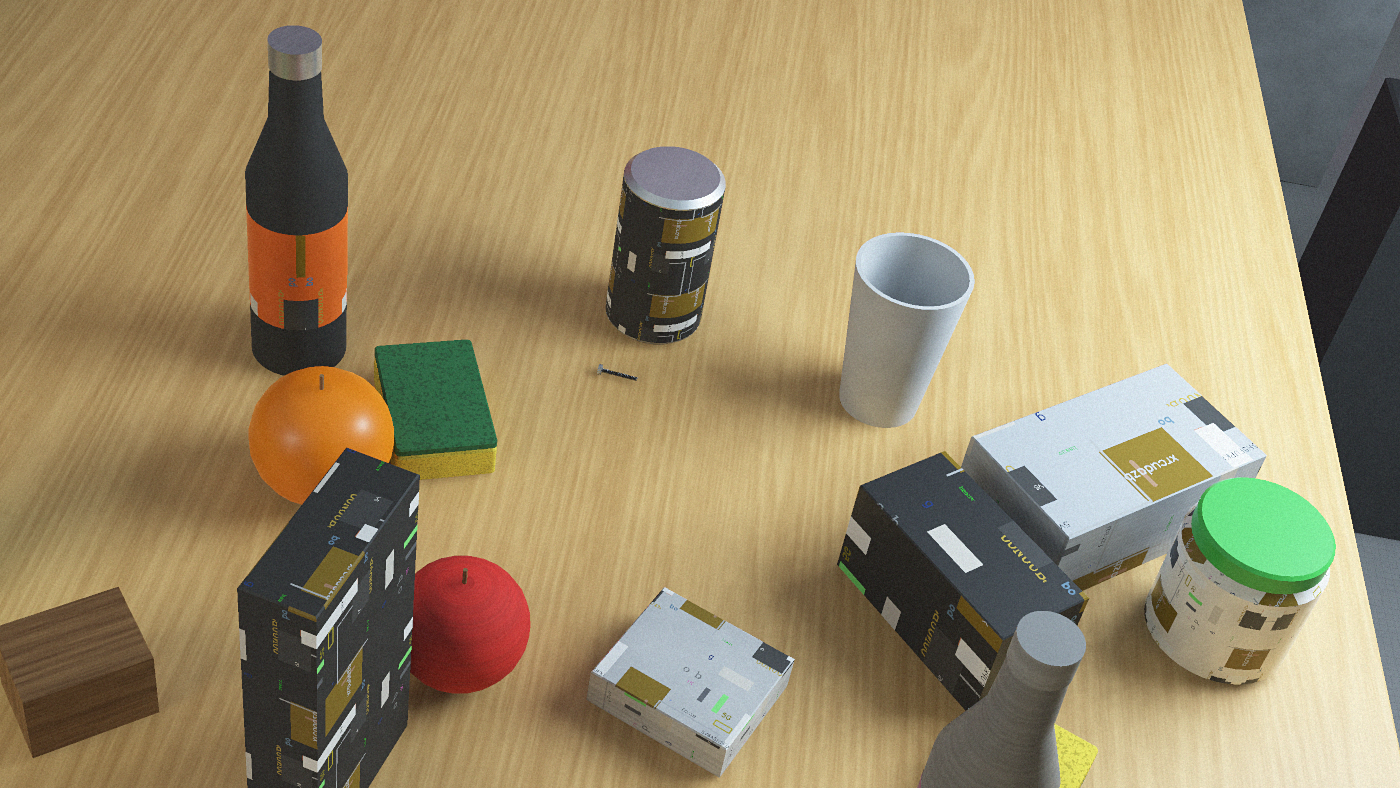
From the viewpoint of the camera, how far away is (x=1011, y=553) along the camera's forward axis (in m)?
1.019

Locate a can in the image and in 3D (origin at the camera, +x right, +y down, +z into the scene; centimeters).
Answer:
[664,244], at (-2.3, -9.6, 115.1)

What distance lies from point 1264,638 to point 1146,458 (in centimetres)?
13.4

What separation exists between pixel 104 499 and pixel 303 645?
326 millimetres

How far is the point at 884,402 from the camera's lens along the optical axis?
45.95 inches

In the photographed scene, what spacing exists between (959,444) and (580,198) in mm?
342

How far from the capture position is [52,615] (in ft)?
3.030

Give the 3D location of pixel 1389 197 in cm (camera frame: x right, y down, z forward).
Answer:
(79.5, -22.7, 207.2)

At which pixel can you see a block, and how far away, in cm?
(77,671), 90.1 cm

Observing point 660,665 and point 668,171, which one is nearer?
point 660,665

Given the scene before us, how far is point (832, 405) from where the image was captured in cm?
119.5

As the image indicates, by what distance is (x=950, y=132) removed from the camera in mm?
1455

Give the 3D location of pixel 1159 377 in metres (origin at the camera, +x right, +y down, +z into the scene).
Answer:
(0.297, -0.011, 1.162)

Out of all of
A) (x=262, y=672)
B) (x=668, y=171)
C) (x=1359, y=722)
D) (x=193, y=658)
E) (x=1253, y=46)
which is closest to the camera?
(x=262, y=672)

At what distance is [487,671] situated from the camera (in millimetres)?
948

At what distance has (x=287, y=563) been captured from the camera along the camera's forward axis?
2.560 feet

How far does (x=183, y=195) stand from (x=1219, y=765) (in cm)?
78.2

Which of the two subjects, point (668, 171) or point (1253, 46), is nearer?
point (668, 171)

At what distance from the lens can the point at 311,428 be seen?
3.328 feet
